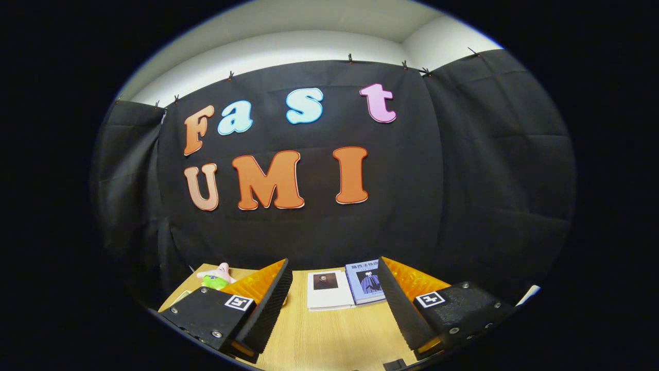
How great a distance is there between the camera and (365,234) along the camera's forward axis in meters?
0.83

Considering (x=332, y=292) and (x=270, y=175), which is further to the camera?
(x=270, y=175)

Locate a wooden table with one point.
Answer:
(329, 335)

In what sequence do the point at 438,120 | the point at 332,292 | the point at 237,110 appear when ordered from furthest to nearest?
the point at 438,120 > the point at 237,110 > the point at 332,292

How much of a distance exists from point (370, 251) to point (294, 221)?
442 mm

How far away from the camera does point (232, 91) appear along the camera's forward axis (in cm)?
66.8

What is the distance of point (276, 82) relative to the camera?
0.68 metres

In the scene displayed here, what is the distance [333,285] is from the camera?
1.926 ft

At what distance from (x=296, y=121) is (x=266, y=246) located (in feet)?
2.44

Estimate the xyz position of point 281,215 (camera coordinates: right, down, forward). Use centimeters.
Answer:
(-25.6, 12.8, 78.9)

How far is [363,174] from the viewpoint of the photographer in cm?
79.2

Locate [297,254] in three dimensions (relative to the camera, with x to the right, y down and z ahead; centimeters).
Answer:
(-19.1, 38.0, 82.4)

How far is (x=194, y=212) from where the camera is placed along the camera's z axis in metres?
0.77

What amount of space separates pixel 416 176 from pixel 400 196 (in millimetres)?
148

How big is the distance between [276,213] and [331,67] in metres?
0.96

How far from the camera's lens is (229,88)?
2.168 ft

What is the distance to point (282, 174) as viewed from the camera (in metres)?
0.76
